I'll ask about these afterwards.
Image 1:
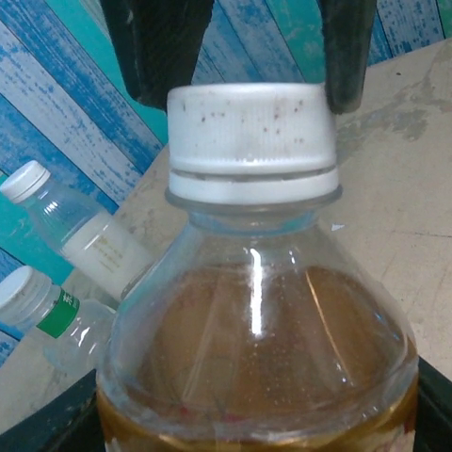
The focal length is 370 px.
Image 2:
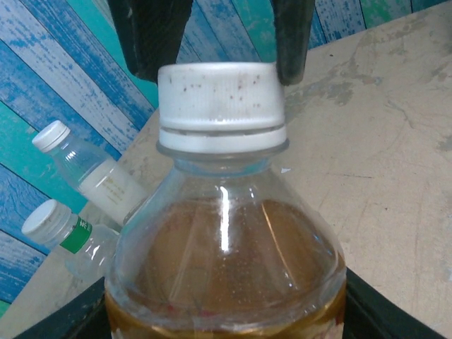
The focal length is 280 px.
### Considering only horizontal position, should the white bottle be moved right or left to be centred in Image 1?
right

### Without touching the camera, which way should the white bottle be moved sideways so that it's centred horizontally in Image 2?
right

